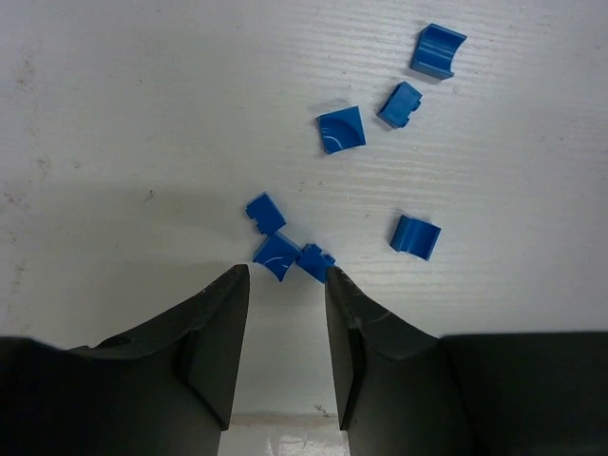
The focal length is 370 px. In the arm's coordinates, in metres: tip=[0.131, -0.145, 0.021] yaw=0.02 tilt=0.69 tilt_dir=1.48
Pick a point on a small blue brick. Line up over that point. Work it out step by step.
Small blue brick: pixel (262, 209)
Spot straight below the gripper: (289, 264)
Gap right in the image ≈ -0.011 m
Gap up in the image ≈ 0.025 m
Image right, in the arm's axes = (cos(yaw), sin(yaw)) = (cos(0.02), sin(0.02)) = (1.000, 0.020)
Image up, in the arm's axes = (-sin(yaw), cos(yaw)) = (-0.020, 1.000)
Move = gap right * image right + gap up * image up = -0.011 * (1.000, 0.020) + 0.025 * (-0.020, 1.000) = (-0.011, 0.025) m
New position = tip + move = (0.131, -0.145) + (-0.011, 0.025) = (0.120, -0.120) m
Distance to move = sqrt((-0.011)^2 + 0.025^2) = 0.027 m
Already lined up (within 0.02 m)? 0.027 >= 0.02, so no
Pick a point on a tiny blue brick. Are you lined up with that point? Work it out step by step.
Tiny blue brick: pixel (340, 127)
Spot straight below the gripper: (289, 264)
Gap right in the image ≈ 0.020 m
Gap up in the image ≈ 0.058 m
Image right, in the arm's axes = (cos(yaw), sin(yaw)) = (cos(0.02), sin(0.02)) = (1.000, 0.020)
Image up, in the arm's axes = (-sin(yaw), cos(yaw)) = (-0.020, 1.000)
Move = gap right * image right + gap up * image up = 0.020 * (1.000, 0.020) + 0.058 * (-0.020, 1.000) = (0.019, 0.058) m
New position = tip + move = (0.131, -0.145) + (0.019, 0.058) = (0.150, -0.087) m
Distance to move = sqrt(0.019^2 + 0.058^2) = 0.061 m
Lined up (within 0.02 m)? 0.061 >= 0.02, so no
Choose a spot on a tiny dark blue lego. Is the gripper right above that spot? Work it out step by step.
Tiny dark blue lego: pixel (438, 45)
Spot straight below the gripper: (289, 264)
Gap right in the image ≈ 0.060 m
Gap up in the image ≈ 0.090 m
Image right, in the arm's axes = (cos(yaw), sin(yaw)) = (cos(0.02), sin(0.02)) = (1.000, 0.020)
Image up, in the arm's axes = (-sin(yaw), cos(yaw)) = (-0.020, 1.000)
Move = gap right * image right + gap up * image up = 0.060 * (1.000, 0.020) + 0.090 * (-0.020, 1.000) = (0.058, 0.091) m
New position = tip + move = (0.131, -0.145) + (0.058, 0.091) = (0.189, -0.054) m
Distance to move = sqrt(0.058^2 + 0.091^2) = 0.108 m
Lined up (within 0.02 m)? 0.108 >= 0.02, so no
